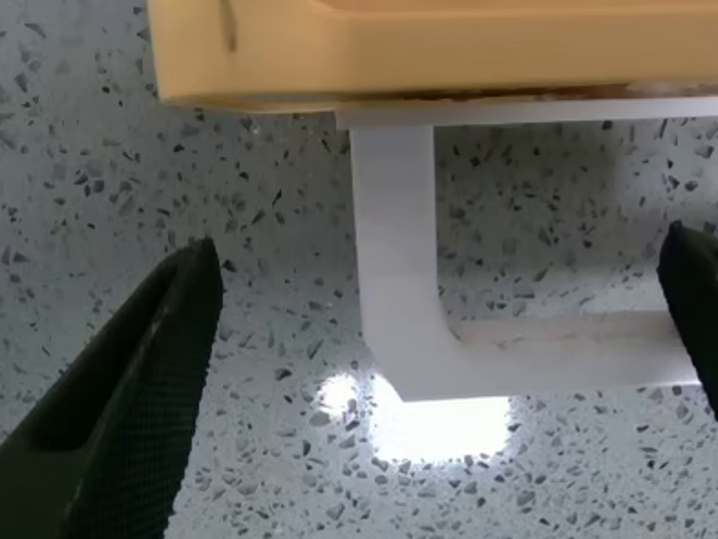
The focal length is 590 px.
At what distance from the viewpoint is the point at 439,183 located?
144 millimetres

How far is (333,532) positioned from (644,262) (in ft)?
0.37

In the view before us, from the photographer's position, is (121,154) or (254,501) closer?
(121,154)

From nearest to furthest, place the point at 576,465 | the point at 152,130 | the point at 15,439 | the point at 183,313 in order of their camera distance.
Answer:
the point at 15,439 < the point at 183,313 < the point at 152,130 < the point at 576,465

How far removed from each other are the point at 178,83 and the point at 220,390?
0.348ft

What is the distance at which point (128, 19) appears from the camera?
5.35 inches

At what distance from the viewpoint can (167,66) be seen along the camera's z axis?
6.5 centimetres

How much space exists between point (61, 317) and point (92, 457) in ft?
0.30

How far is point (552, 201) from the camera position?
0.14m

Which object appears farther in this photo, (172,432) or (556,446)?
(556,446)

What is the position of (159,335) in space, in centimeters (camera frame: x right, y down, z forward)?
(-3.0, 1.0, 9.1)

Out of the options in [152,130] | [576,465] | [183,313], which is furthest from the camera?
[576,465]

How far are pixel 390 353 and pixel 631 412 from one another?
89mm

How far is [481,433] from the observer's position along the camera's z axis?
160mm

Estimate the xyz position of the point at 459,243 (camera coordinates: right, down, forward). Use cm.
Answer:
(2.6, -0.6, 14.8)

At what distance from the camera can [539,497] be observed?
0.17m

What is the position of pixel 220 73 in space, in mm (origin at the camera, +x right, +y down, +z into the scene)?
(-15, -21, 64)

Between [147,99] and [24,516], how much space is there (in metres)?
0.10

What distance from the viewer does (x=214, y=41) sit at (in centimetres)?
6.4

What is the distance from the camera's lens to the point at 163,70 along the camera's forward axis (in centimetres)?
6.6

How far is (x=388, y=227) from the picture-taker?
0.340 feet

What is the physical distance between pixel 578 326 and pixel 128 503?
84 mm

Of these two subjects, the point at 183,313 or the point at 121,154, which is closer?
the point at 183,313
